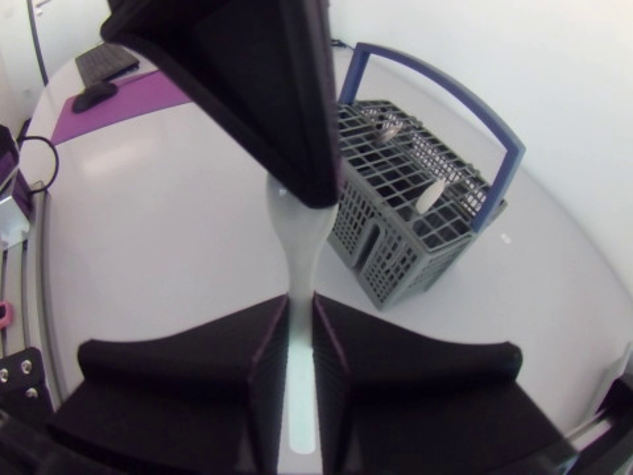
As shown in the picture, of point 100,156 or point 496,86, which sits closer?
point 100,156

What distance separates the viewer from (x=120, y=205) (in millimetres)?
350

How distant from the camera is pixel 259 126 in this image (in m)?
0.065

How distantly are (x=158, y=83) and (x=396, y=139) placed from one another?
584 millimetres

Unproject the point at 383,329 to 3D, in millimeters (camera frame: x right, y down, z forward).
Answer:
(15, 21, 64)

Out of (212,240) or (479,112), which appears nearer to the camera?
(479,112)

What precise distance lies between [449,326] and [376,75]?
0.689 metres

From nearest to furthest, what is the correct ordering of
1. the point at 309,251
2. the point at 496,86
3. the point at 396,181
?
1. the point at 309,251
2. the point at 396,181
3. the point at 496,86

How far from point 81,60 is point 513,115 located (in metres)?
1.339

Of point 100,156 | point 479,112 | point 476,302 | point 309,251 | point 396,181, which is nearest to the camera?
point 309,251

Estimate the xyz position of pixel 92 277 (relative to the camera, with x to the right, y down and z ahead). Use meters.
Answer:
(-0.262, 0.052, 0.281)

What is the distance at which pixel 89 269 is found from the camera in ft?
0.934

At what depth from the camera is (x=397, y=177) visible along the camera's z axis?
0.277 meters

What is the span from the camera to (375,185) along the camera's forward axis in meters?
0.273

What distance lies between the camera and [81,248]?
299 mm

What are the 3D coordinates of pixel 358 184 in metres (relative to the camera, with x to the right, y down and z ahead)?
(0.037, -0.047, 0.262)

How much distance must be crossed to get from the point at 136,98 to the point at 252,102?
655 mm

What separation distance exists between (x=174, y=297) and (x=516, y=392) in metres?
0.315

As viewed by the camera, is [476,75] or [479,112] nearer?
[479,112]

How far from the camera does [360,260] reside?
32.0 centimetres

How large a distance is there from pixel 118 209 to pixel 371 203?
0.330 metres

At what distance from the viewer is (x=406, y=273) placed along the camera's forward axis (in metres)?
0.251

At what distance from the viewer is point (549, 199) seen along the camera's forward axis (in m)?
0.515
